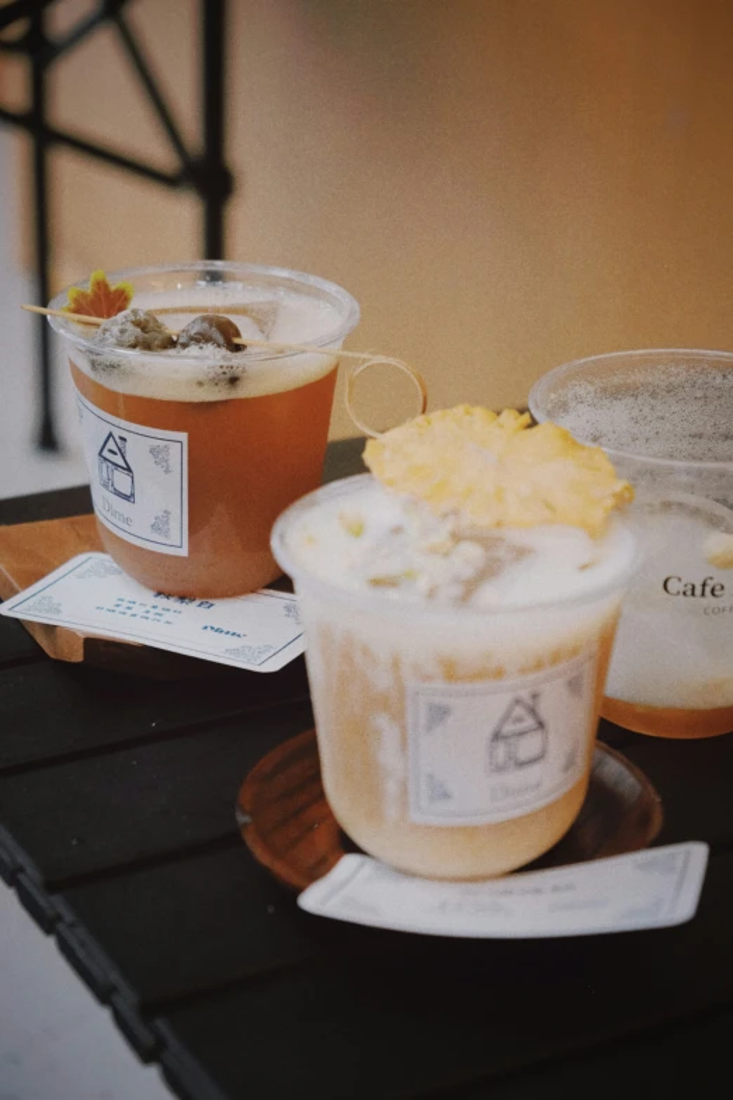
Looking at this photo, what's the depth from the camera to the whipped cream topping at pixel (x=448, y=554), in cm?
51.7cm

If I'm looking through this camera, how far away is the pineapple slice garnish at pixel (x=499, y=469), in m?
0.527m

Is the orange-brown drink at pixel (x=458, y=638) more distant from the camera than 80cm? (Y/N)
N

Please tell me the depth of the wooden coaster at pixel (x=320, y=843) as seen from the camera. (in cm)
55.7cm

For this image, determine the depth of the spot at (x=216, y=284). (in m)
0.735m

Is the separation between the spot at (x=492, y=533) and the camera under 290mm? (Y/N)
N

